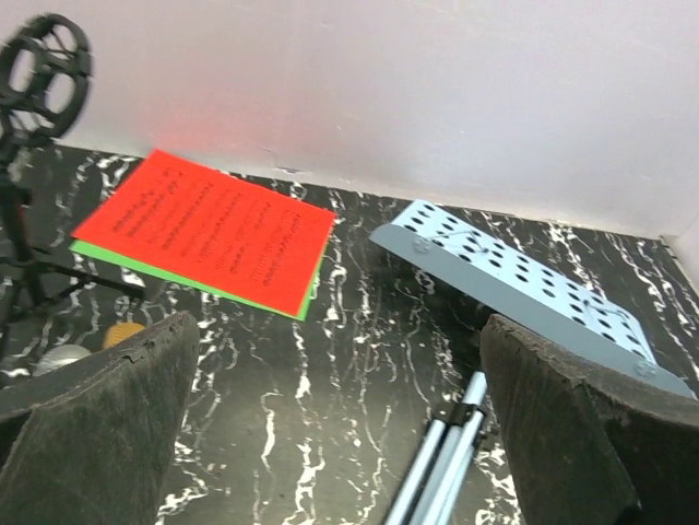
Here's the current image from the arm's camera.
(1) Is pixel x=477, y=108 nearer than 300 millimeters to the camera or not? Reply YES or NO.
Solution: NO
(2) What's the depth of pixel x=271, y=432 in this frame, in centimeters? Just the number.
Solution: 48.3
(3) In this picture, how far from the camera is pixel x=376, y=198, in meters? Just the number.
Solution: 0.785
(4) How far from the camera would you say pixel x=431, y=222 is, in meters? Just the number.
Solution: 0.724
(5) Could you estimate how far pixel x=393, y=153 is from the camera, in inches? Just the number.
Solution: 30.1
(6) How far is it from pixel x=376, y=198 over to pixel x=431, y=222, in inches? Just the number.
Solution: 4.4
